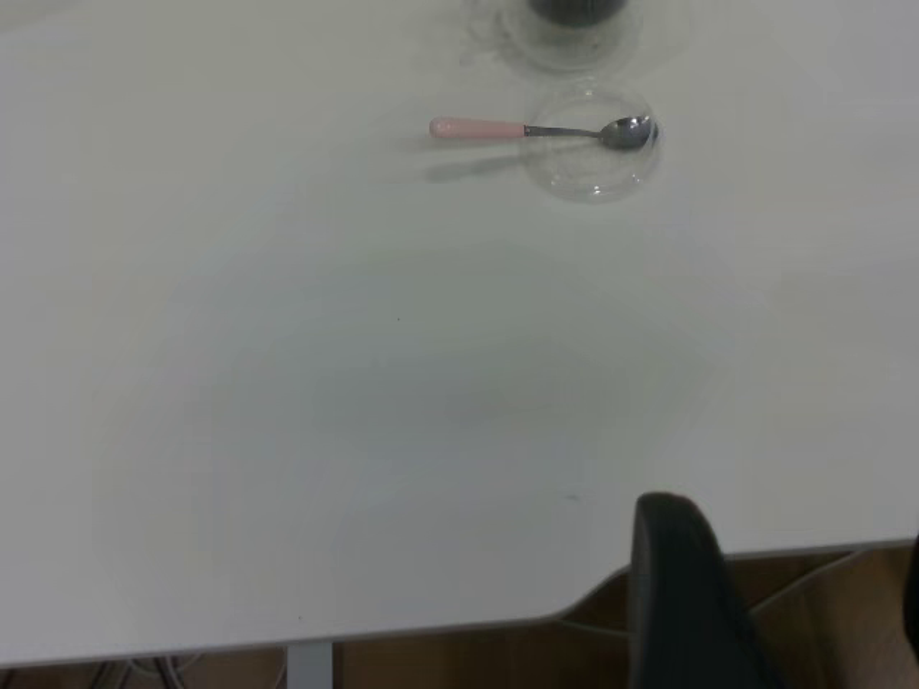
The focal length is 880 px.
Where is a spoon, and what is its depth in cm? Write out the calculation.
Position in the image: (626, 132)
Edges: (431, 134), (655, 133)
Apparent size = √((655 − 431)² + (134 − 133)²) = 224 px
True size ≈ 14.4 cm
Depth = focal length × true size ÷ apparent size = 880 × 14.4 ÷ 224 = 56.6 cm
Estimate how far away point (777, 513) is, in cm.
46.9
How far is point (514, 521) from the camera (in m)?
0.472
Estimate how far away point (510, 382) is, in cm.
50.5
